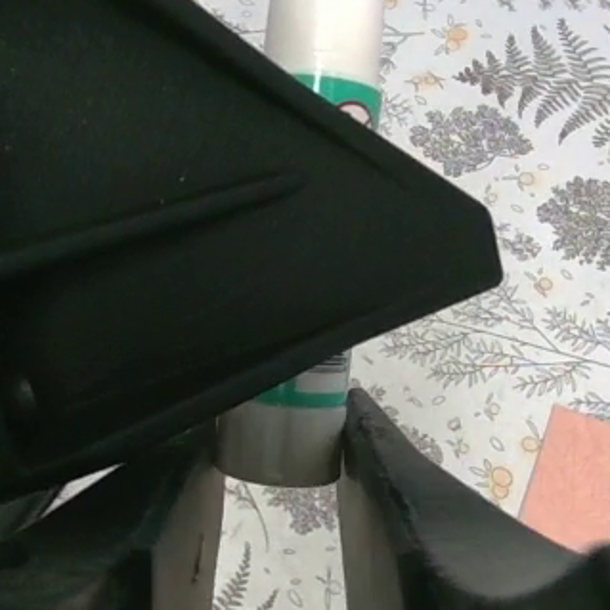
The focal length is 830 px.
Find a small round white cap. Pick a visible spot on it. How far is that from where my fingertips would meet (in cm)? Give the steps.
Where the fingertips would meet: pixel (278, 408), depth ~ 14.9 cm
Small round white cap: pixel (324, 27), depth ~ 11.6 cm
Ahead = object depth - fingertip depth = 11.6 - 14.9 = -3.3 cm
Right of the fingertips ~ 0.7 cm
Down from the fingertips ~ -5.7 cm
Straight-line distance = sqrt(ahead**2 + right**2 + down**2) = sqrt((-3.3)**2 + 0.7**2 + (-5.7)**2) = 6.6 cm
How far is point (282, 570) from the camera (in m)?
0.428
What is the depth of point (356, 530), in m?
0.119
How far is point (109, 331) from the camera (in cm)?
9.9
